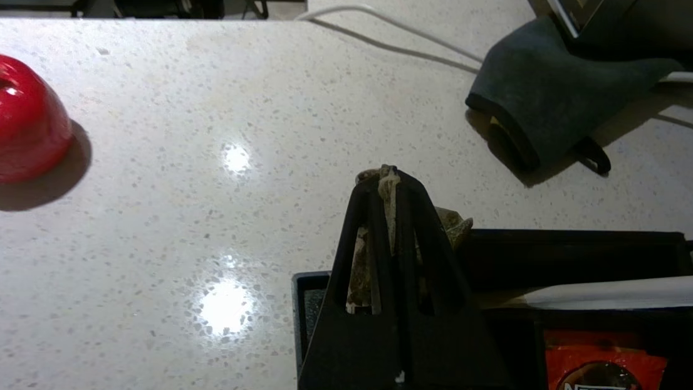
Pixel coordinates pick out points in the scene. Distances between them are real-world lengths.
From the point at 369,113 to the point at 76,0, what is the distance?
150.9 centimetres

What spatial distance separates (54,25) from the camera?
0.36m

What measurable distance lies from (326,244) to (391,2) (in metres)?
0.26

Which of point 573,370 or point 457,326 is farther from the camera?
point 573,370

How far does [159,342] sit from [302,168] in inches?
5.81

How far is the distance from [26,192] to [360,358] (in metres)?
0.30

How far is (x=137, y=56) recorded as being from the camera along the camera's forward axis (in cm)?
34.7

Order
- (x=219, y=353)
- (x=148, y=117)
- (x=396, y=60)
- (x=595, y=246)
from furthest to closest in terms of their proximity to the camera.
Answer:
(x=396, y=60) > (x=148, y=117) > (x=219, y=353) > (x=595, y=246)

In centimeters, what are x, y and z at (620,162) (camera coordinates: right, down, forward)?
(22.8, -2.7, 32.8)

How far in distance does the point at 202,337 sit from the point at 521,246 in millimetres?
188

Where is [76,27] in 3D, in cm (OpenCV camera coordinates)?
(-23.7, -14.7, 36.0)

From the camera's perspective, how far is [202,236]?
272mm

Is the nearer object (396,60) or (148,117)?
(148,117)

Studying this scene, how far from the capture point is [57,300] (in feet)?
0.81

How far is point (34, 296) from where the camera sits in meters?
0.25

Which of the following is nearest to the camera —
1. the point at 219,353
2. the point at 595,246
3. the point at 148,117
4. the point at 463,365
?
the point at 463,365

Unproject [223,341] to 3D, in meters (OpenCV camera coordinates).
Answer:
(-0.074, 0.088, 0.241)

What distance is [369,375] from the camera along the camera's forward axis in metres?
0.07

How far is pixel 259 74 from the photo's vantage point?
34.6cm

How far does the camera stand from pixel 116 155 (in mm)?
298

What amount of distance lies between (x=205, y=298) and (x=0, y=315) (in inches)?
4.62

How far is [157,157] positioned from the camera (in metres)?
0.30

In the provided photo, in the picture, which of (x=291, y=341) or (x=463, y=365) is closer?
(x=463, y=365)
